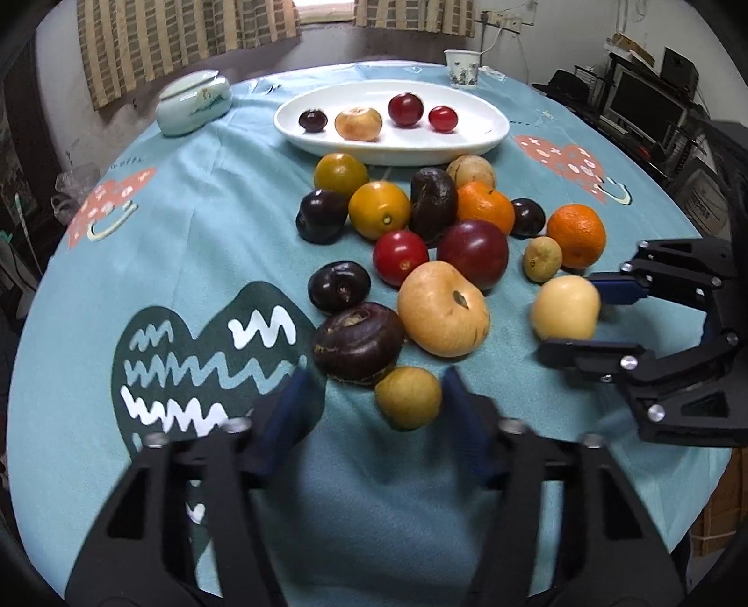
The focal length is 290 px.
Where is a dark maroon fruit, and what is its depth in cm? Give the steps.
Pixel: (339, 285)
Opposite edges: (309, 298), (368, 273)
Size in pixels = sqrt((368 - 309)^2 + (298 - 273)^2) = 64 px
Physical size: about 3.1 cm
Depth = focal length * physical size / size in pixels = 290 * 3.1 / 64 = 14.0 cm
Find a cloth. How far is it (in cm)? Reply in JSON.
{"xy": [185, 313], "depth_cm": 14.3}
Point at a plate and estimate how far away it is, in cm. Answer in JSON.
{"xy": [481, 129], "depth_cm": 27.5}
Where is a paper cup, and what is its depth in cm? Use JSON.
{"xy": [463, 64], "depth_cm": 39.0}
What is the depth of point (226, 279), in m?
0.16
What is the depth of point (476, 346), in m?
0.12
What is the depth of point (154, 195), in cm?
21.9
